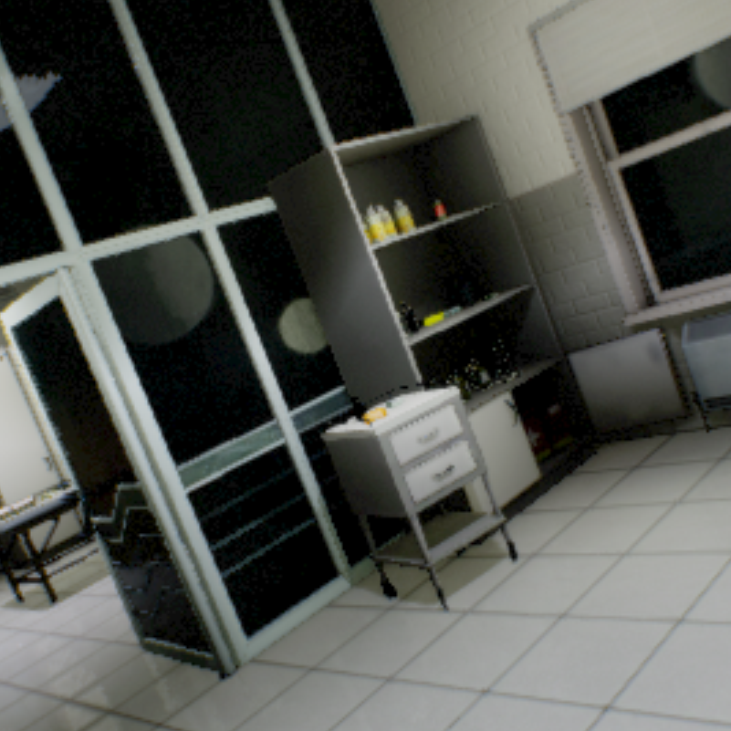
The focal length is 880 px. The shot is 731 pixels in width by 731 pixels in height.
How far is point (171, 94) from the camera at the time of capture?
4440mm

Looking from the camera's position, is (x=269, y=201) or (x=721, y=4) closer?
(x=721, y=4)

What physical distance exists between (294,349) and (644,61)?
2.32 metres

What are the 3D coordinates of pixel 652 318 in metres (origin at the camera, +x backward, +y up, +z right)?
(-4.77, 0.26, 1.59)

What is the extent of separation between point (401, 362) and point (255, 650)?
5.06ft

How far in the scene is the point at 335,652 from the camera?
3.84 m

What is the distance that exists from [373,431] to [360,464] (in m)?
0.27

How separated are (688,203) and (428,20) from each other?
6.30 feet

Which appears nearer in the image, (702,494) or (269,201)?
(702,494)

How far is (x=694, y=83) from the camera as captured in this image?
4.47m

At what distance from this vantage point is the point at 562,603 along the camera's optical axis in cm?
344

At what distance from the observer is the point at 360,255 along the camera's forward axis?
435 cm

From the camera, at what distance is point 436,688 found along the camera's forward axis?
3.17 metres

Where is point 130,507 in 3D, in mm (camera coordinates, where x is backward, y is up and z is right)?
(-4240, -681, -1117)

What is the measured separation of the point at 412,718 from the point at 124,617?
319cm

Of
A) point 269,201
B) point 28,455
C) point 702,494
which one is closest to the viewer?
point 702,494

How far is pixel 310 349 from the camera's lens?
4.72m

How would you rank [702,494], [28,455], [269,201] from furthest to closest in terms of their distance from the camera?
[28,455] > [269,201] > [702,494]

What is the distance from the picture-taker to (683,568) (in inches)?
131

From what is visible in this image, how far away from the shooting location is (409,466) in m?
3.80

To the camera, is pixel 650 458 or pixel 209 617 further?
pixel 650 458

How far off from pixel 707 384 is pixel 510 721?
254 centimetres

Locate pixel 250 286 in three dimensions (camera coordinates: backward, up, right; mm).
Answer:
(-4547, 410, -584)
